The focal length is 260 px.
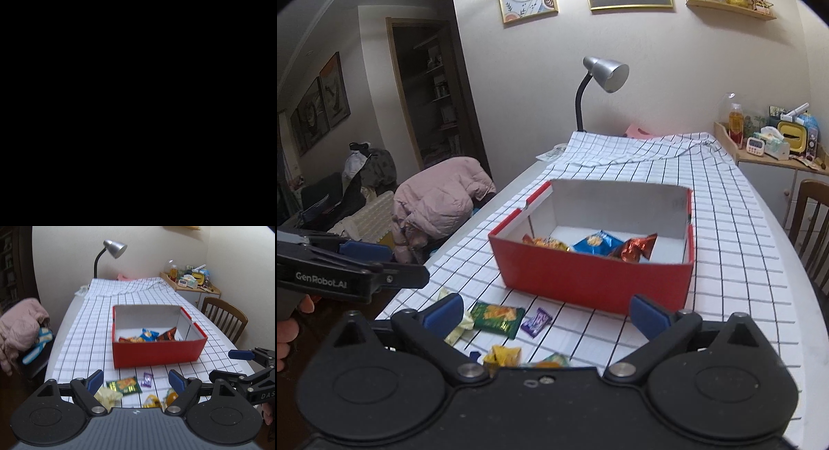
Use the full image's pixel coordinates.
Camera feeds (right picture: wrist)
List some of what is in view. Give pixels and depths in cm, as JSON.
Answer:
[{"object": "box", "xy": [588, 281], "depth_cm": 32.2}, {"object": "packet", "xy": [498, 317], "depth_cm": 35.6}, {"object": "checked cloth", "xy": [726, 222], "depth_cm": 46.4}]

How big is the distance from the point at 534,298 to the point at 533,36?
1236mm

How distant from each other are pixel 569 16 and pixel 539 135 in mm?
656

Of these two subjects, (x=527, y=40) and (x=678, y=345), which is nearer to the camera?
(x=678, y=345)

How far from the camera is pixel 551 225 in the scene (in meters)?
0.538

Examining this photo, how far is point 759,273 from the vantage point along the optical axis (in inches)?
12.81

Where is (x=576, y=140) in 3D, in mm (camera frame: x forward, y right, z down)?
(1037, 121, -398)

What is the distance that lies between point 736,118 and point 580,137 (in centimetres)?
67.9

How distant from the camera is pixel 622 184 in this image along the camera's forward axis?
1.484ft

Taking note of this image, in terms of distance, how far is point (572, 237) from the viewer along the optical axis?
0.520 metres

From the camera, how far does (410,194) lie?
112.1cm

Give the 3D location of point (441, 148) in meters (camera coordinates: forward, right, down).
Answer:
(3.470, -1.597, -1.287)

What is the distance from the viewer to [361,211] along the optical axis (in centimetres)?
152.8

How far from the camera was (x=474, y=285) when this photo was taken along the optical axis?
17.55 inches

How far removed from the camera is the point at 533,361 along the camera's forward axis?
300mm

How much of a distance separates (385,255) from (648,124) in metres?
1.193

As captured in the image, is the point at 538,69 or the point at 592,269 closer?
the point at 592,269

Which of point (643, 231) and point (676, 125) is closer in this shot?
point (643, 231)
